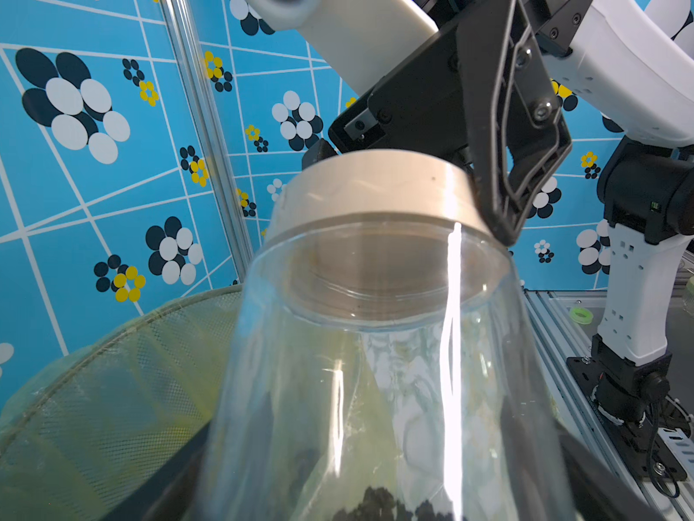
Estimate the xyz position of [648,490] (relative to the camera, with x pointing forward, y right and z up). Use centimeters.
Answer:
(36.5, 40.6, -29.2)

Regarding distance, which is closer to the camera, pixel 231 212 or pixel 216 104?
pixel 216 104

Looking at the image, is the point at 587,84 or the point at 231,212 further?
the point at 231,212

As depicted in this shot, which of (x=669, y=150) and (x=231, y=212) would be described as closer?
(x=669, y=150)

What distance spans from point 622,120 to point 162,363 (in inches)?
20.28

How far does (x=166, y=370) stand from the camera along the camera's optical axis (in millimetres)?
354

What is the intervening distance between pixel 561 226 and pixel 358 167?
74.7 centimetres

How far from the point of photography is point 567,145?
110 mm

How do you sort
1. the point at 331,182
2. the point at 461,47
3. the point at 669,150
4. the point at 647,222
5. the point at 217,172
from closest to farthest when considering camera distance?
1. the point at 331,182
2. the point at 461,47
3. the point at 669,150
4. the point at 647,222
5. the point at 217,172

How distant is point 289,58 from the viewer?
0.582m

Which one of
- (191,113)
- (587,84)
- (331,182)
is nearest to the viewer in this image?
(331,182)

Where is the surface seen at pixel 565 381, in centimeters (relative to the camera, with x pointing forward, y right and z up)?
(51.0, 40.7, -21.0)

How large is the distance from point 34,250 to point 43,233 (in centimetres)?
2.0

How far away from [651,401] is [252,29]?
0.891 m

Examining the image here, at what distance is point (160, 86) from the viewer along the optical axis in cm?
55.1

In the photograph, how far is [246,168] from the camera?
0.704 m

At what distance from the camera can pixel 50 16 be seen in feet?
1.290

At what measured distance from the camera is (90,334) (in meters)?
0.454

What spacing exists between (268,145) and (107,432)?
54.1 cm

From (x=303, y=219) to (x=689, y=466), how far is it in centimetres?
63.4

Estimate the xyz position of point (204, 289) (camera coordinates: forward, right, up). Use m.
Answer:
(0.680, -0.306, -0.056)

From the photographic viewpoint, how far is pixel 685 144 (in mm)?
230

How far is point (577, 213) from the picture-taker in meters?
0.608
